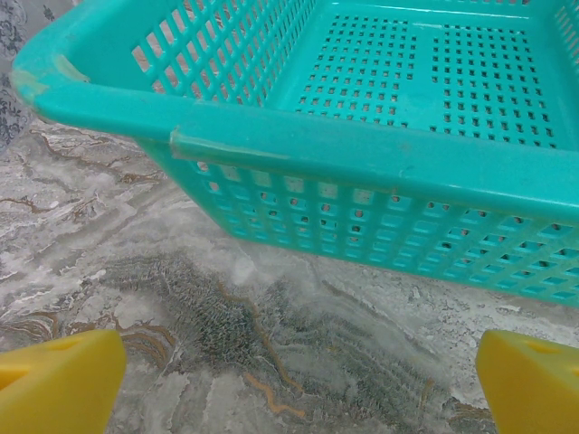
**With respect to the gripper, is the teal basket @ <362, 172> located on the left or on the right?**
right

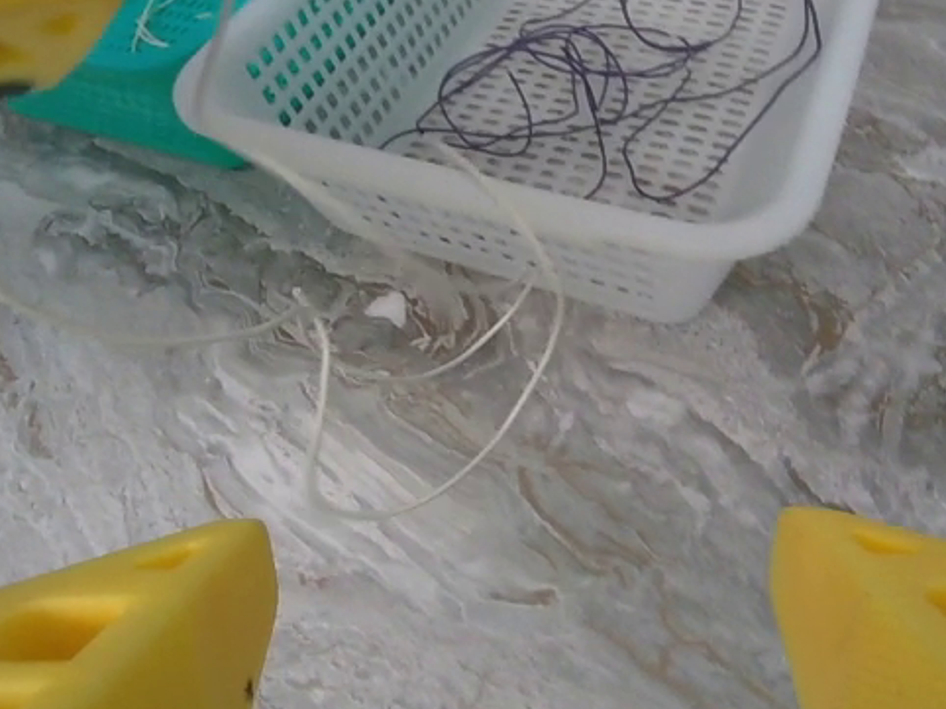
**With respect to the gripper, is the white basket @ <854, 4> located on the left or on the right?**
right

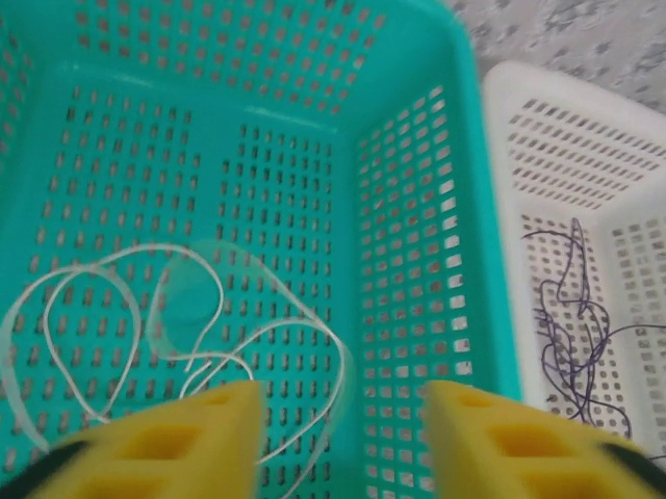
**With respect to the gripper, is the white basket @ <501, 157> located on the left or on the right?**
right

